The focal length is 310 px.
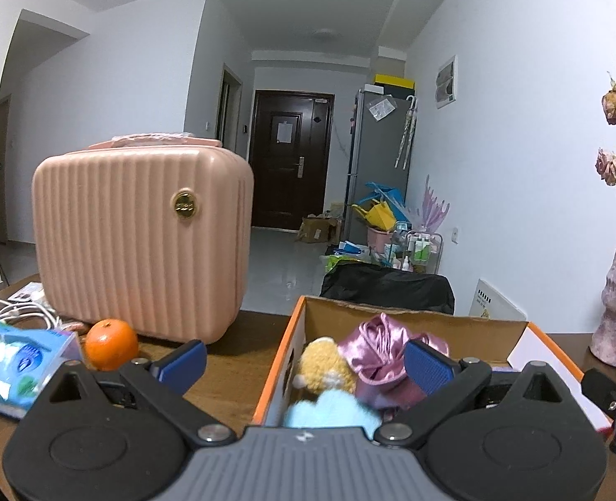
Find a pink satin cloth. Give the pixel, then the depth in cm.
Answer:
[380, 347], 25.0 cm

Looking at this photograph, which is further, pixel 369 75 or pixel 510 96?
pixel 369 75

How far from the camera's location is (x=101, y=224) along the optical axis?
0.993 ft

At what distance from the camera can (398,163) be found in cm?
276.3

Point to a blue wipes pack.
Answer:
(17,362)

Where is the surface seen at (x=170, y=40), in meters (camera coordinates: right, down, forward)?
(-1.203, -1.874, 2.083)

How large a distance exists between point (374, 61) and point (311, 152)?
5.501 ft

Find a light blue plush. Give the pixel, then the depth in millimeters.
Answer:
(332, 411), 217 millimeters

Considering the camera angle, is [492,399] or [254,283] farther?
[254,283]

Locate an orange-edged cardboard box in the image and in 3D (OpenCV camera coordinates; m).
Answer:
(415, 320), at (0.136, 0.087, 0.369)

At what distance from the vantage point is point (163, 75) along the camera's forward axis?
7.123 feet

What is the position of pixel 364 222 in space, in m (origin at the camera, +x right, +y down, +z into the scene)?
(0.510, -0.256, 2.803)

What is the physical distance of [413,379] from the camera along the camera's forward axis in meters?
0.125

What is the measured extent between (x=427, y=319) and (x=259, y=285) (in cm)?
231.0

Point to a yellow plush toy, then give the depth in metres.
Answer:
(324, 364), 0.282 metres

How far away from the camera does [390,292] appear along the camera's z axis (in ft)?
3.649

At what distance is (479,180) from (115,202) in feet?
5.273

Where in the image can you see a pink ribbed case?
(142, 241)

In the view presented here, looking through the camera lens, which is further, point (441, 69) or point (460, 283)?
point (441, 69)

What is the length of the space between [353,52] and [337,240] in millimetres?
2656

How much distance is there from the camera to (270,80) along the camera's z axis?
4181mm

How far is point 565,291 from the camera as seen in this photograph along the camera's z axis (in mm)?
735

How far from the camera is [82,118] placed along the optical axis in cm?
224.5
